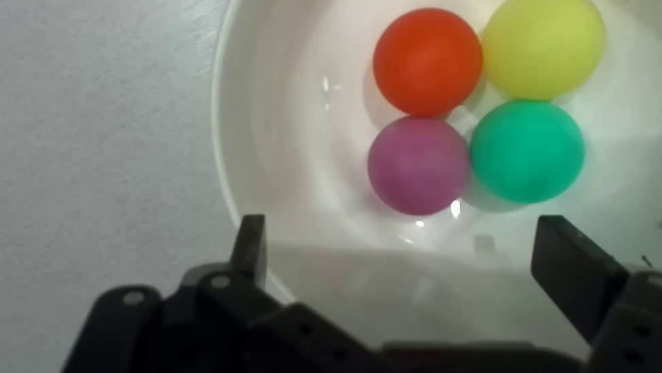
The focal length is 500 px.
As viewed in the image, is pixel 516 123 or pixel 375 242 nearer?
pixel 516 123

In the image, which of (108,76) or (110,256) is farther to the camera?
(110,256)

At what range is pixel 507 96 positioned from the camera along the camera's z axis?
0.628 ft

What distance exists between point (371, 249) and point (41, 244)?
18.5 centimetres

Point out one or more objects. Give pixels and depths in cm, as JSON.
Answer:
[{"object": "purple ball", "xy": [420, 164], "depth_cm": 18.3}, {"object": "pale table", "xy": [29, 140], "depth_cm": 24.7}, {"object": "bowl", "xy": [300, 73], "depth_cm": 18.7}, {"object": "red ball", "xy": [431, 58], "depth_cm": 17.3}, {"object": "yellow ball", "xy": [544, 39], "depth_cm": 17.3}, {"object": "green ball", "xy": [528, 151], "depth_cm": 18.1}]

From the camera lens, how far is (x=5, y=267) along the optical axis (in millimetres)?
272

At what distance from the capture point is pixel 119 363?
88mm

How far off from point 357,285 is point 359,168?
0.05 meters

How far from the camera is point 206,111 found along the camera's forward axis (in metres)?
0.23

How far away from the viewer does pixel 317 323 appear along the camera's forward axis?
3.74 inches

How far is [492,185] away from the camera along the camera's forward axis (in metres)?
0.19

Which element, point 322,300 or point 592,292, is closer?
point 592,292

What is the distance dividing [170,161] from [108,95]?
0.142 ft

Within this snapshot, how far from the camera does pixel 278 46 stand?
16.8 cm

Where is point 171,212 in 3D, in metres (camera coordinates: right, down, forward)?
(-0.082, 0.014, 0.253)

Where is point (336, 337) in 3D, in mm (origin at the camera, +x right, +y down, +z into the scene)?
(1, 27, 91)

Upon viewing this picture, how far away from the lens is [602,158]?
208 millimetres

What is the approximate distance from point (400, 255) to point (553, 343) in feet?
0.20
